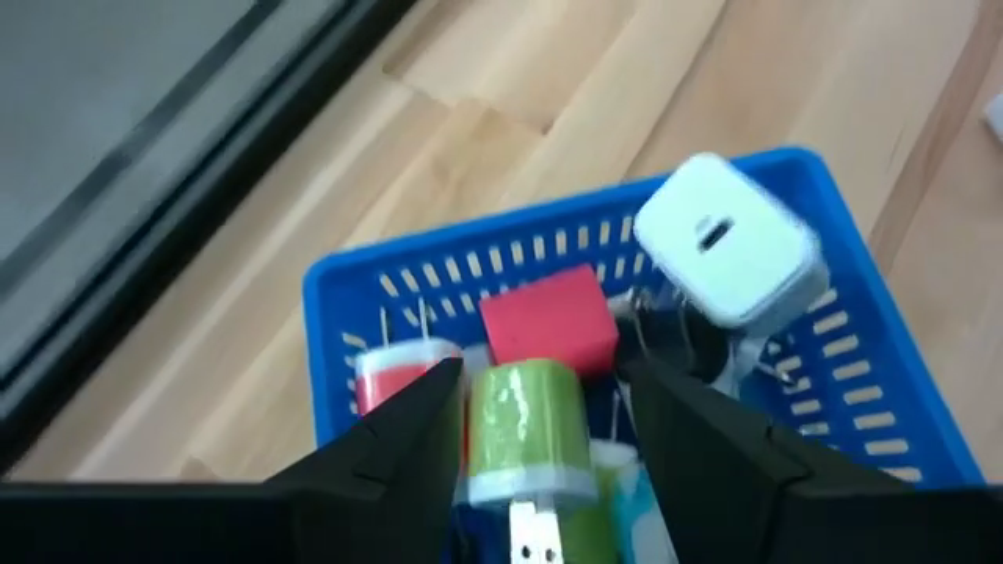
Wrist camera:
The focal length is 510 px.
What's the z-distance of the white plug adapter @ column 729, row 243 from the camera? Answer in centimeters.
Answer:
11.4 cm
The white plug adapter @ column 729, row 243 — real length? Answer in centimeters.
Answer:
4.5 cm
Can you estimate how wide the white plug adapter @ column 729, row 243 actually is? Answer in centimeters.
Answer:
3.0 cm
